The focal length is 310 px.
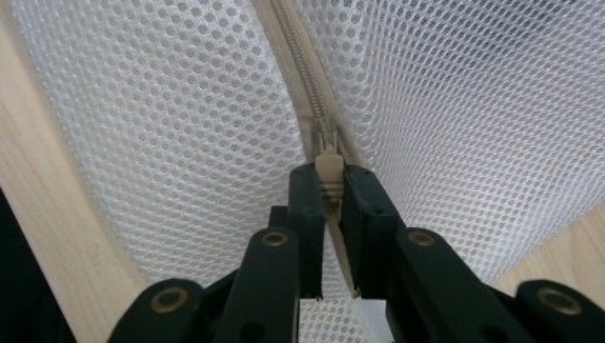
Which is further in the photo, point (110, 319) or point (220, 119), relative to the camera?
point (110, 319)

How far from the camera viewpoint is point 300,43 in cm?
11.0

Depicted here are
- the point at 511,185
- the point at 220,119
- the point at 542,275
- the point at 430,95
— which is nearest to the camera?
the point at 220,119

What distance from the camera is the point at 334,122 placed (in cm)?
11.4

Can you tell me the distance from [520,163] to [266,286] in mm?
151

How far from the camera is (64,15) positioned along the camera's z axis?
9.7 centimetres

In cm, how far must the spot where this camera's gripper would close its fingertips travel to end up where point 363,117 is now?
2.9

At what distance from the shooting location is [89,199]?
0.14 m

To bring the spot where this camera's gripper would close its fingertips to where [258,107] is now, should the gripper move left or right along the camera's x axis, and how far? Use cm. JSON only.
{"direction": "left", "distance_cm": 2.4}

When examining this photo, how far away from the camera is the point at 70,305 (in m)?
0.14

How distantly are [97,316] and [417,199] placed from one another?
0.506 feet

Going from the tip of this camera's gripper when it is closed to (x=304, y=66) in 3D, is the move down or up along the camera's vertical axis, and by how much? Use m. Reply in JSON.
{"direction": "up", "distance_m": 0.044}

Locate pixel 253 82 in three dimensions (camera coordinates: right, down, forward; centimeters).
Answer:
(-1.6, -3.0, 10.5)

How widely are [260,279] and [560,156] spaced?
0.17m

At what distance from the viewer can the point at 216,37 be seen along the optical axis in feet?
0.33

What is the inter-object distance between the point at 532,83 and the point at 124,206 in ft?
0.57

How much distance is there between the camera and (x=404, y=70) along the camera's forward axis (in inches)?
4.92

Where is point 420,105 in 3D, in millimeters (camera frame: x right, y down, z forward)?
(49, -27, 128)

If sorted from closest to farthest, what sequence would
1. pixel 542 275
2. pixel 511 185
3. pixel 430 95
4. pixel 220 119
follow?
pixel 220 119
pixel 430 95
pixel 511 185
pixel 542 275

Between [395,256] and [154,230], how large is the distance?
0.295 ft

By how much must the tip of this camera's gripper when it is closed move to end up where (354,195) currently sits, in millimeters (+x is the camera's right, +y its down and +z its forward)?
(5, 0, -33)

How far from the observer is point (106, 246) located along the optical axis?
144mm

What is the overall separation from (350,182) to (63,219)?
0.451 ft

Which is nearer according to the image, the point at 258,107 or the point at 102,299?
the point at 258,107

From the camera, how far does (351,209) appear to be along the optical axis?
82mm

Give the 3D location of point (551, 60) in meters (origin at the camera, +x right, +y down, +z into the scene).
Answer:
(0.106, -0.047, 0.131)
